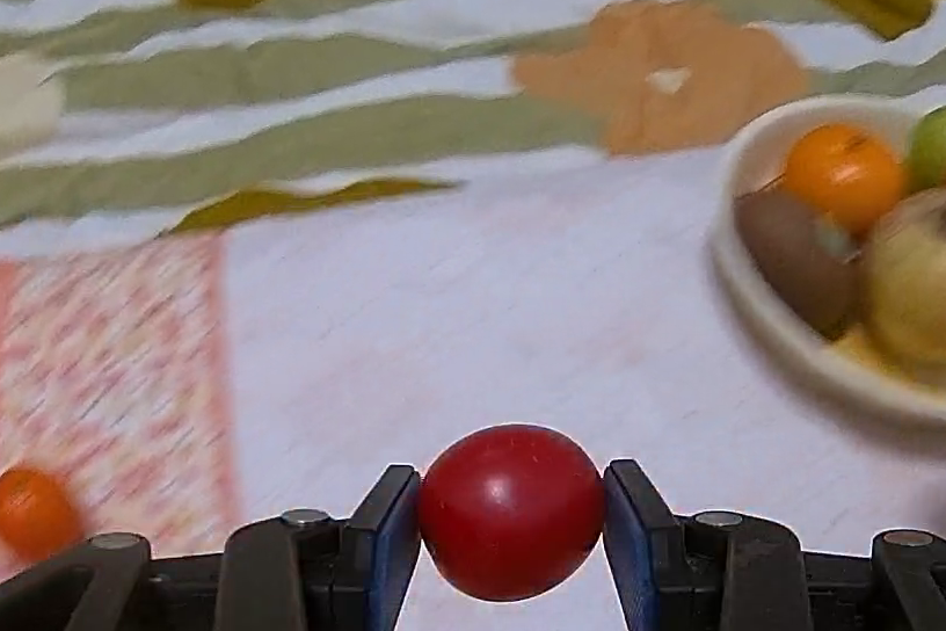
Depth-wise, of the red fruit at (514, 501) and the bowl, the nearer is the red fruit.
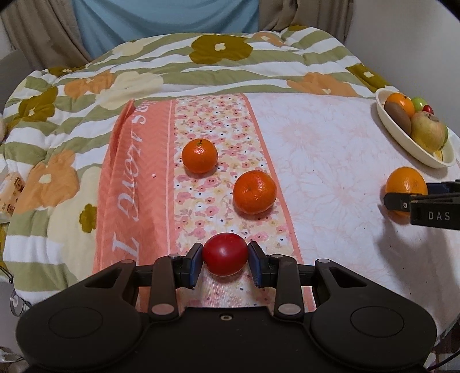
Depth-wise, of the red fruit at (226, 251) and the bowl, the nearer is the red fruit.
